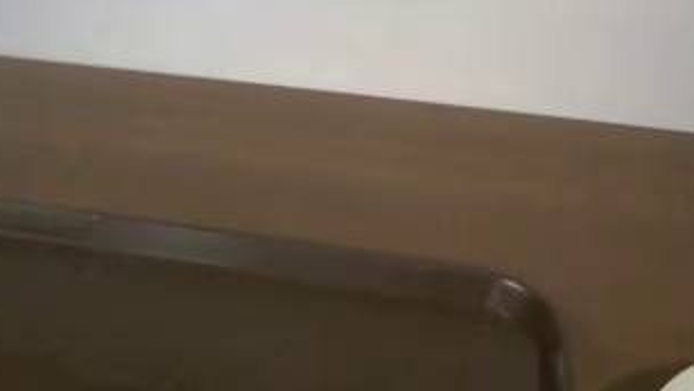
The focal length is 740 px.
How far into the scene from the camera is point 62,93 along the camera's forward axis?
0.610m

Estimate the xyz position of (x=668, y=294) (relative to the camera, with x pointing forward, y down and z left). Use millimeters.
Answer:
(409, 56, -182)

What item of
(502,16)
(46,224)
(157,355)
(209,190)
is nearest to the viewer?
(157,355)

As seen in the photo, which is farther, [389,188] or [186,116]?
[186,116]

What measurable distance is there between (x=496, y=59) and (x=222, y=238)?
0.991ft

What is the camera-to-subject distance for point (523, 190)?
1.650 ft

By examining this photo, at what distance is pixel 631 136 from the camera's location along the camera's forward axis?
23.15 inches

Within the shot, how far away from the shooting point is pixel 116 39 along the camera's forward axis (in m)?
0.655

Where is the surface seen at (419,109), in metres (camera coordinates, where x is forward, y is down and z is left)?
(0.614, -0.072, -0.061)

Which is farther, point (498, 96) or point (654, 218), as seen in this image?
point (498, 96)

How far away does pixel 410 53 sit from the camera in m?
0.613

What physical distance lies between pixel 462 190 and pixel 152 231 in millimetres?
206

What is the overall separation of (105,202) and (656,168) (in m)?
0.393

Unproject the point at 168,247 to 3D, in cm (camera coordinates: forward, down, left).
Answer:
(42.0, 2.9, 10.0)

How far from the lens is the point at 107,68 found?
664mm

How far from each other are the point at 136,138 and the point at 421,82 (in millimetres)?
238

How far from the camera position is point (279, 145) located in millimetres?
546

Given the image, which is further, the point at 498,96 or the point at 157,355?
the point at 498,96

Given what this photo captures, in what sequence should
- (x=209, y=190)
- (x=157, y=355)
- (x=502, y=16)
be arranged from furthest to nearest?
1. (x=502, y=16)
2. (x=209, y=190)
3. (x=157, y=355)

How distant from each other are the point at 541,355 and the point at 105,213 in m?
0.256

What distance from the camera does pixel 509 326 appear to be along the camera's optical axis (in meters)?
0.377

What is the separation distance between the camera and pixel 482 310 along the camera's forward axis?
1.271 ft

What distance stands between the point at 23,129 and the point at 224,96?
157 millimetres
